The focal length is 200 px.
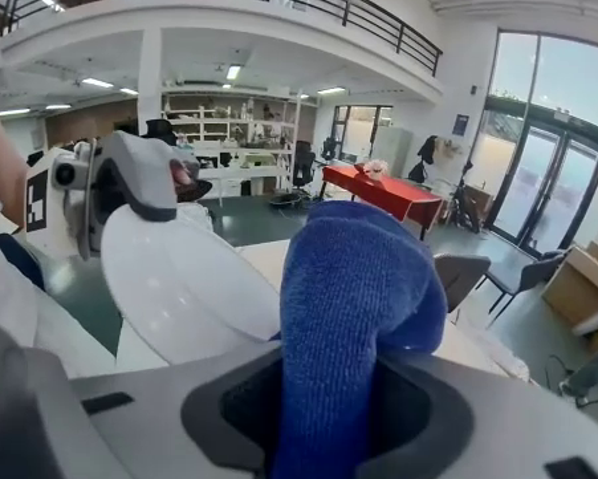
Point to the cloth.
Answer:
(350,329)

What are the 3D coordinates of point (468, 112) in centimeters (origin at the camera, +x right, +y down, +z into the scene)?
(328.4, -262.3, 275.1)

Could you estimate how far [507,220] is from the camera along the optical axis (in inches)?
102.13

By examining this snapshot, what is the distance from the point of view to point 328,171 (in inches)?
79.31

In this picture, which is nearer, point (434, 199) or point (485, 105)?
point (434, 199)

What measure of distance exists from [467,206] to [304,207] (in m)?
2.86

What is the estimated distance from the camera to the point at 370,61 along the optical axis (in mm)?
2583

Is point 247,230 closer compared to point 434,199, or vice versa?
point 434,199

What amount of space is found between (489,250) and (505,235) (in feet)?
3.35

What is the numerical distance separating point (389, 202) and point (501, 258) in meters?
2.55

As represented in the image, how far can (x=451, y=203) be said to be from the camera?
2839mm

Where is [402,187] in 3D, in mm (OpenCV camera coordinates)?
(950, -491, 1675)

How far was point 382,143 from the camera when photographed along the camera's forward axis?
453.5 cm

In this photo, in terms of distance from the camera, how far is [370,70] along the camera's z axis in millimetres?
2803

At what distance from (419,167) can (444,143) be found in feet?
2.50

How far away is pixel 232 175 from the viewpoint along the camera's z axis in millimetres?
2872

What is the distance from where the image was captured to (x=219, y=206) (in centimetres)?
284.0

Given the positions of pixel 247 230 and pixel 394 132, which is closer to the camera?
pixel 247 230
